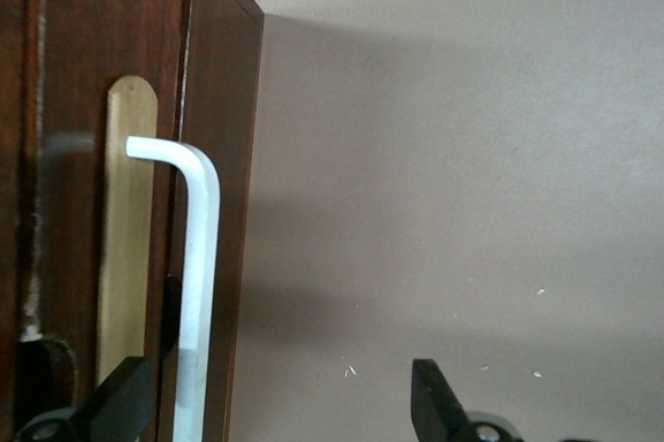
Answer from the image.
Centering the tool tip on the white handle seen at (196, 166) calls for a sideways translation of 2.8 centimeters to the left.
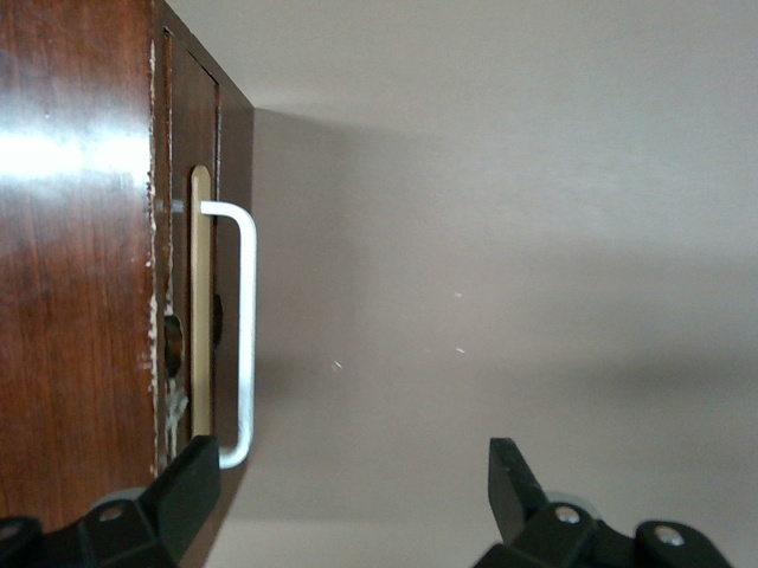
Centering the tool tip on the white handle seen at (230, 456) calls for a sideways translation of 8.3 centimeters to the left.
